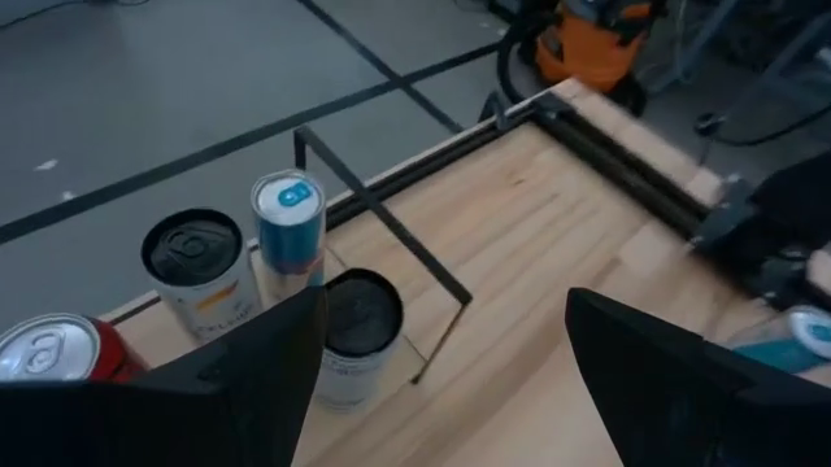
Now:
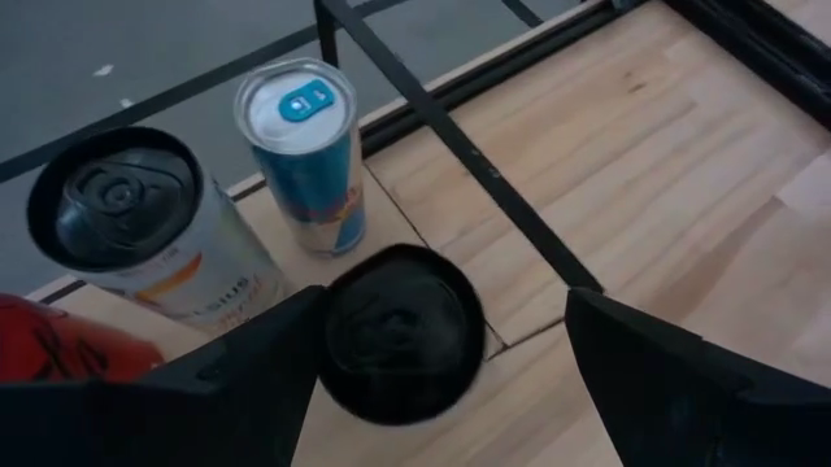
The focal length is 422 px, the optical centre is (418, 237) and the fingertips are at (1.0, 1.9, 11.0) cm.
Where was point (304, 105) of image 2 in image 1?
[293, 196]
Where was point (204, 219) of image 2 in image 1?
[241, 260]
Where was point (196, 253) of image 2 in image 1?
[236, 279]
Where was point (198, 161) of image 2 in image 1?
[238, 228]
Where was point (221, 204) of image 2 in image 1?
[247, 253]
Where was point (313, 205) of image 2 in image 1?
[292, 261]
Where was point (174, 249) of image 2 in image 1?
[226, 275]
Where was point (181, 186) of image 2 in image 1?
[228, 242]
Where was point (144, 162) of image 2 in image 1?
[205, 228]
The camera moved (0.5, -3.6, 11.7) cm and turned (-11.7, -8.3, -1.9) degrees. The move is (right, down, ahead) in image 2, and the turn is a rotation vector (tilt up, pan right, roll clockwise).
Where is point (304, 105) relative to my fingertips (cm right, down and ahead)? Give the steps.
Match in image 1: (293, 196)
Lens distortion: small
Corrected for the turn = (293, 196) rotated by (11.7, 8.3, 1.9) degrees = (356, 105)
Disparity in x = 356 - 304 = 52 px
Pixels from centre = 356 - 418 = -62 px
Depth = (focal length * move right - pixels from centre * move ahead) / disparity = (422 * 0.5 - (-62) * 11.7) / 52 = (211 - (-725.4)) / 52 = 936.4 / 52 = 18.0 cm
Right of the camera = (x - centre x) * depth / focal length = (304 - 418) * 18.0 / 422 = -4.9 cm
Down from the camera = (y - centre y) * depth / focal length = (105 - 237) * 18.0 / 422 = -5.6 cm
From the fingertips = (right, down, depth) - fingertips = (-4.9, -5.6, 18.0) - (1.0, 1.9, 11.0) = (-5.9, -7.5, 7.0) cm
Between the fingers? no
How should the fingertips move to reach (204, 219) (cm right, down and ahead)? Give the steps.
Match in image 1: (241, 260)
Lens distortion: small
Corrected for the turn = (241, 260) rotated by (11.7, 8.3, 1.9) degrees = (309, 169)
Disparity in x = 309 - 204 = 105 px
Pixels from centre = 309 - 418 = -109 px
Depth = (focal length * move right - pixels from centre * move ahead) / disparity = (422 * 0.5 - (-109) * 11.7) / 105 = (211 - (-1275.3)) / 105 = 1486.3 / 105 = 14.2 cm
Right of the camera = (x - centre x) * depth / focal length = (204 - 418) * 14.2 / 422 = -7.2 cm
Down from the camera = (y - centre y) * depth / focal length = (219 - 237) * 14.2 / 422 = -0.6 cm
From the fingertips = (right, down, depth) - fingertips = (-7.2, -0.6, 14.2) - (1.0, 1.9, 11.0) = (-8.2, -2.5, 3.2) cm
Between the fingers? no
